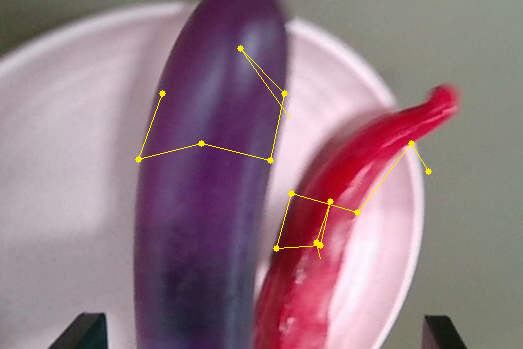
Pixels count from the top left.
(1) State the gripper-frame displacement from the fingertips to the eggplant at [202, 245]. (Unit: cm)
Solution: Left by 1.9 cm, up by 2.6 cm, back by 0.1 cm
